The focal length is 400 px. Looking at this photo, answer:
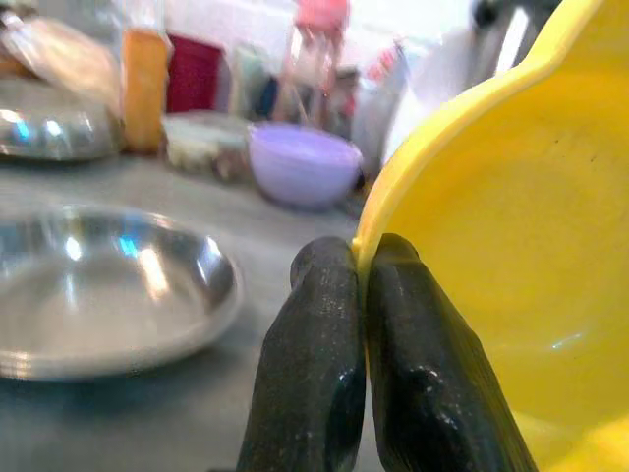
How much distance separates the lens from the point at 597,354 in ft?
0.461

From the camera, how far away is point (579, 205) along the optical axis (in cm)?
13.1

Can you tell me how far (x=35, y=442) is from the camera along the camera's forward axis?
6.02 inches

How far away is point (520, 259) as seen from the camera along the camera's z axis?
0.444 feet

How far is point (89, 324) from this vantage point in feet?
0.684

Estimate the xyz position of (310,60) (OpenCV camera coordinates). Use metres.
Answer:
(-0.006, -0.230, 0.538)

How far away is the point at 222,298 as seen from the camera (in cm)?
22.8

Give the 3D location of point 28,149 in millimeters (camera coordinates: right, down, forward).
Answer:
(-273, -77, 379)

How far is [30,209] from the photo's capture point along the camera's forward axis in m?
0.300

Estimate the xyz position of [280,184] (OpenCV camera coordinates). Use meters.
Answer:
(-0.038, -0.053, 0.453)

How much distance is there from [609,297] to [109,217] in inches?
10.78

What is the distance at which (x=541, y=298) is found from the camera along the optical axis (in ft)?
0.463

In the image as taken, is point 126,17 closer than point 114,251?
No

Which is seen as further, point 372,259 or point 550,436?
point 550,436

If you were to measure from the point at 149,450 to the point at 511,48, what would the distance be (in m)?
0.483

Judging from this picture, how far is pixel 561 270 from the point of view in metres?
0.138

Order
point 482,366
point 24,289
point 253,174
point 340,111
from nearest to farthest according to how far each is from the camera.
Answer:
point 482,366
point 24,289
point 253,174
point 340,111

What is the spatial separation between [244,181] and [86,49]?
25.7 cm

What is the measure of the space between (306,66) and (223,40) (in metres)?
0.235

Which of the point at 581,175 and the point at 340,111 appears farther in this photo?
the point at 340,111

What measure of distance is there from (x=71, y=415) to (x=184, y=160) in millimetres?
361

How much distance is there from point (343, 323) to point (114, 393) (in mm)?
161

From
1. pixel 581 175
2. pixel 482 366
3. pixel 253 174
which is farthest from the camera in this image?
pixel 253 174
